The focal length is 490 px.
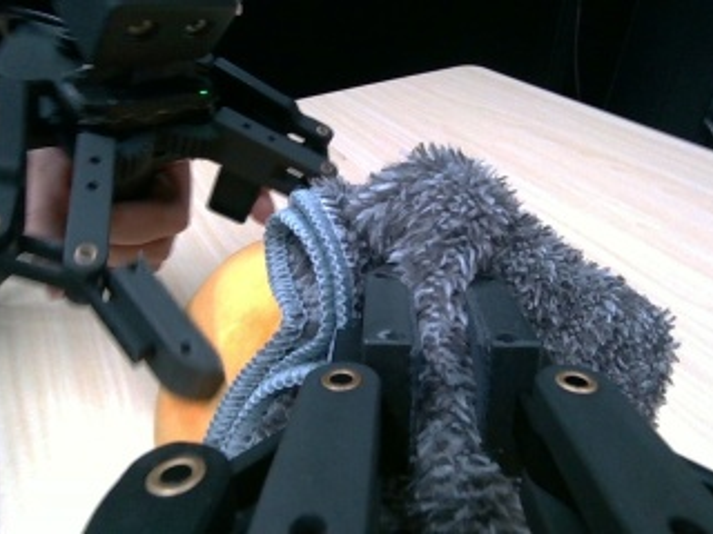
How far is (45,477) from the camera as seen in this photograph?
0.218 meters

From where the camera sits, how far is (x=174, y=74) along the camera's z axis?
0.182 m

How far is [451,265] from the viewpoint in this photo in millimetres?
89

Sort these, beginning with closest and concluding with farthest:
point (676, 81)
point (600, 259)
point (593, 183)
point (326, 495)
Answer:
1. point (326, 495)
2. point (600, 259)
3. point (593, 183)
4. point (676, 81)

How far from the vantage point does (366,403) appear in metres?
0.064

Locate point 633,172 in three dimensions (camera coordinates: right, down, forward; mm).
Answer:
(254, -87, 429)

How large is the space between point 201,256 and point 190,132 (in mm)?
174

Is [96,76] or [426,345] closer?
[426,345]

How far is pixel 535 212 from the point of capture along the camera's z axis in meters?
0.378

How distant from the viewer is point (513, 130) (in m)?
0.506

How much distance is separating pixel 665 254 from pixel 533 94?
0.338m

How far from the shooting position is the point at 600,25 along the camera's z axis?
4.623ft

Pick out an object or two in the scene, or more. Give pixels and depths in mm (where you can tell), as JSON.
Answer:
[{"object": "round orange plush", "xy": [232, 305]}, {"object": "fuzzy grey cloth", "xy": [489, 223], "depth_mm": 95}]

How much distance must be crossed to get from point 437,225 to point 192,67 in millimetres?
140

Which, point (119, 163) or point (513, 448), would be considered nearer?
point (513, 448)

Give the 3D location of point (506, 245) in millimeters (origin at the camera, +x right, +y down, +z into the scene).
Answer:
(30, -4, 96)

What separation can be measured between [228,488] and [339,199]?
5.8 cm

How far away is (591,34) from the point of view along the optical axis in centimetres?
141.9
